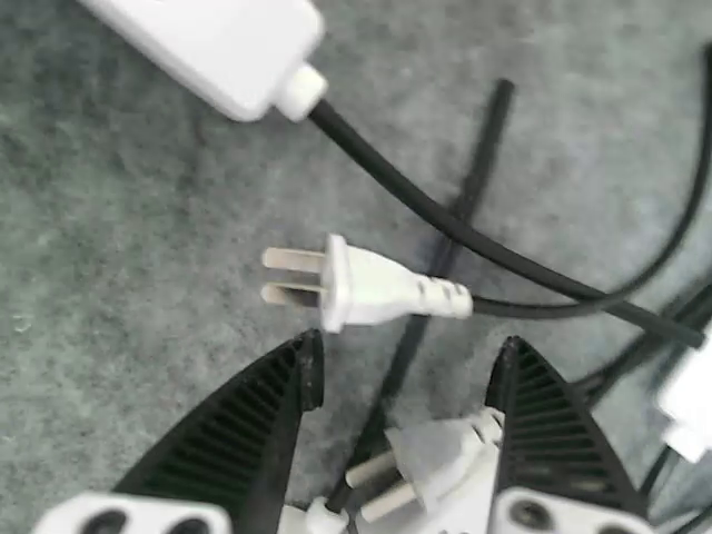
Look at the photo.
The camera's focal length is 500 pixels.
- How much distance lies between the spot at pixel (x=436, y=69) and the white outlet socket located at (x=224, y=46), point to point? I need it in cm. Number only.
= 5.5
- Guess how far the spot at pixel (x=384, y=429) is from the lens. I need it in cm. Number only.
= 14.7
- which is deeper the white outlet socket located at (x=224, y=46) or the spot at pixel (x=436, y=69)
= spot at pixel (x=436, y=69)
